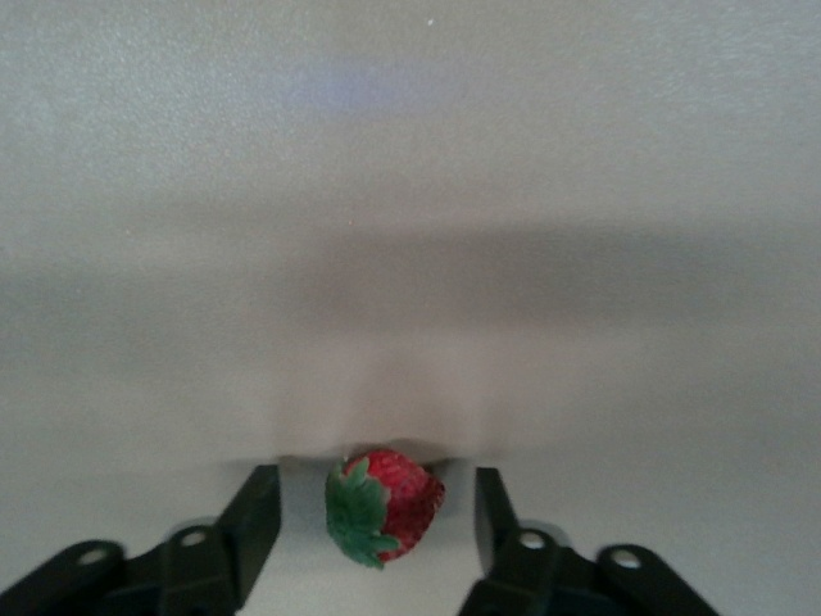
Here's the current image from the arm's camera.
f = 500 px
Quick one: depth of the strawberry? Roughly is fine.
Its depth is about 143 mm.
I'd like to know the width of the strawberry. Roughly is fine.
I'd put it at 33 mm.
